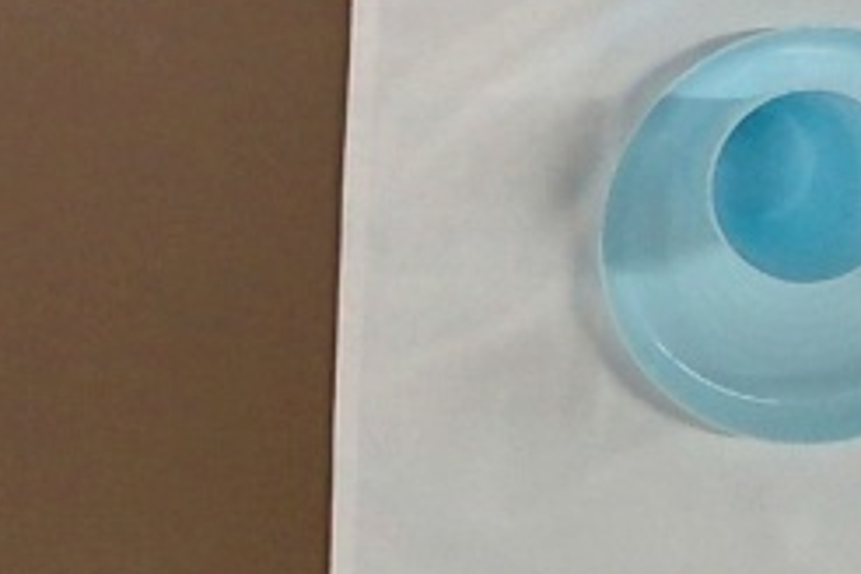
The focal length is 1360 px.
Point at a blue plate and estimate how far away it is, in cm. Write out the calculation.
Location: (813, 229)
Opposite edges: (813, 29), (813, 439)
Apparent size = 439 - 29 = 410 px
Physical size ≈ 18.4 cm
Depth = focal length · physical size / apparent size = 1360 · 18.4 / 410 = 61.0 cm
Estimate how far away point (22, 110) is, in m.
0.609
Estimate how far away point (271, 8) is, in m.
0.599
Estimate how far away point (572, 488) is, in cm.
62.6
